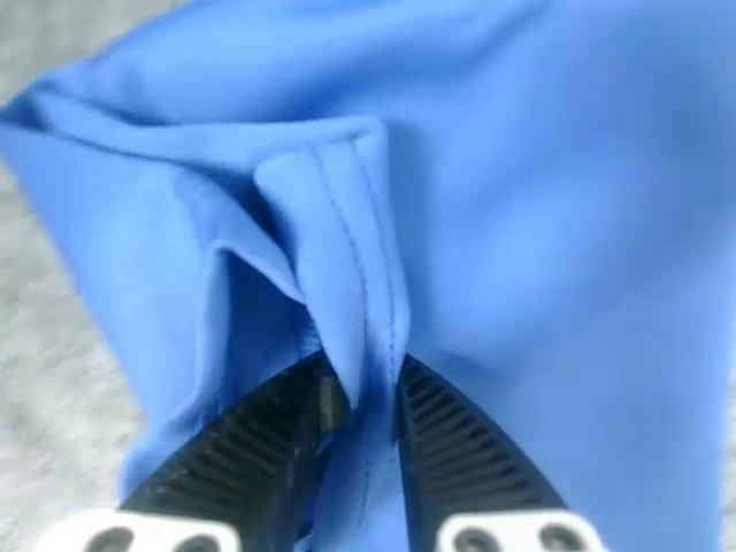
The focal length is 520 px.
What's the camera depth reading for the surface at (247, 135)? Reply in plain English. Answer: Its depth is about 11.2 centimeters.
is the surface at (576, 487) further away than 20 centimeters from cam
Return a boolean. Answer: False
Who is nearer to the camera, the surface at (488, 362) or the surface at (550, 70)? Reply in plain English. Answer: The surface at (550, 70) is closer.
